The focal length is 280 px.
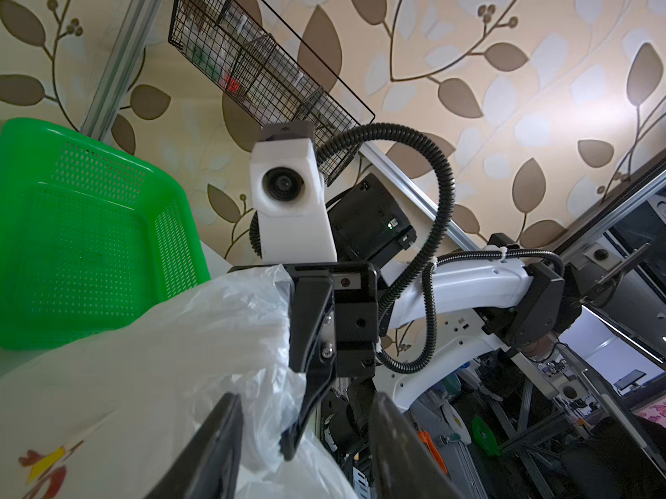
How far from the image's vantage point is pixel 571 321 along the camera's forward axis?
37.5 cm

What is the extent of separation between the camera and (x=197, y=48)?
43.4 cm

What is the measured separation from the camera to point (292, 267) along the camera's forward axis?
187mm

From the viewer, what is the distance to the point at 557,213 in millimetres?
709

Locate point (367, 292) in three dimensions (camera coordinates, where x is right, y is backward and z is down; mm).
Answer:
(23, -201, 28)

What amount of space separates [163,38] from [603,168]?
3.273 feet

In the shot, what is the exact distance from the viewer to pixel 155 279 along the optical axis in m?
0.465

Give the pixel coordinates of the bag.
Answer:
(150, 367)

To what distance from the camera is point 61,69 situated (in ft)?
1.521

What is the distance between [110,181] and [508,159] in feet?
2.742

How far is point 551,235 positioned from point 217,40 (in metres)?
0.822

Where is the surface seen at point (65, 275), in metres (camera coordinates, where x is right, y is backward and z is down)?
(-0.384, -0.362, 0.035)

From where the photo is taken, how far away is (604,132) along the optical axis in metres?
0.648

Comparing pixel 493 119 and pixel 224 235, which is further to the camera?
pixel 224 235

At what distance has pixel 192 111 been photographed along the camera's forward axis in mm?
615

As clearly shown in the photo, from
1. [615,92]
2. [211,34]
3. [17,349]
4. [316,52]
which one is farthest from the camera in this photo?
[615,92]

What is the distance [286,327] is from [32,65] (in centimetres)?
63.8
